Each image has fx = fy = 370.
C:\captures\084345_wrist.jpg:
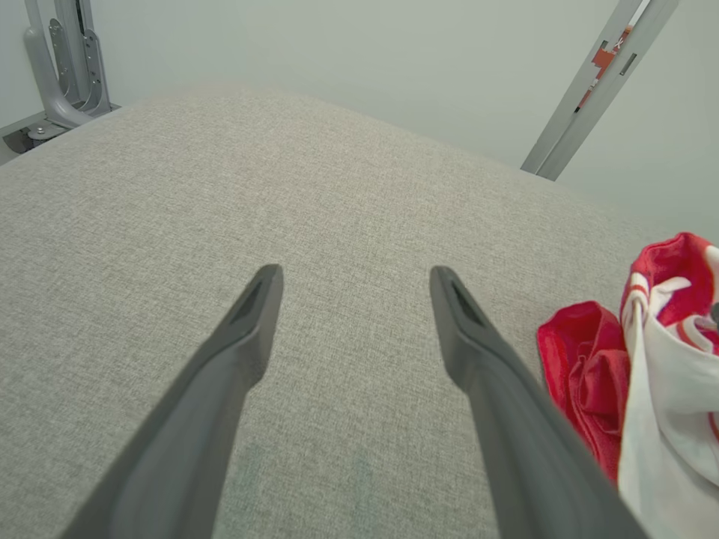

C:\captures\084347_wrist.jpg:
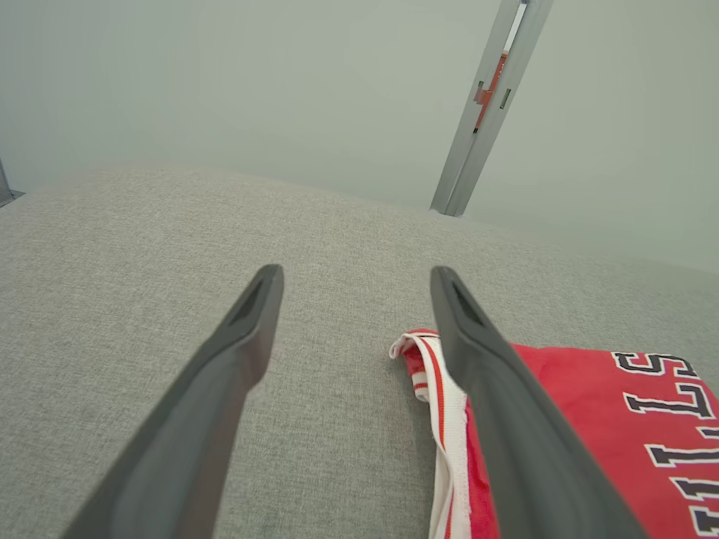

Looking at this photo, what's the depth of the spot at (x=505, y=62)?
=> 620mm
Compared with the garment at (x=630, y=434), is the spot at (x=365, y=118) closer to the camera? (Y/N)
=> N
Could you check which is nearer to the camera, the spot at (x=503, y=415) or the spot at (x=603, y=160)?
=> The spot at (x=503, y=415)
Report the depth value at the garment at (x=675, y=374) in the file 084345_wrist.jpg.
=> 167mm
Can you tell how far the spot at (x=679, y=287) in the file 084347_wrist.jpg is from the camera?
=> 437mm
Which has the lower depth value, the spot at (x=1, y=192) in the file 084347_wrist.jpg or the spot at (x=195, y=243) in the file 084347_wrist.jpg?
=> The spot at (x=195, y=243) in the file 084347_wrist.jpg
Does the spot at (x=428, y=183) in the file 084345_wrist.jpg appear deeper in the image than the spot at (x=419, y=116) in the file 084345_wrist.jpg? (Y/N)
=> N
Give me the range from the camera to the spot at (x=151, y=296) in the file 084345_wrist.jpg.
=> 190mm
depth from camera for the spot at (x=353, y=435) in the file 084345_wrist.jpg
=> 169mm
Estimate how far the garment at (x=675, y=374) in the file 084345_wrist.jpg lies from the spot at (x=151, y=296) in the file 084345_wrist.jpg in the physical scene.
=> 259mm
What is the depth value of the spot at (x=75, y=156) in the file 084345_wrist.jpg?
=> 259mm
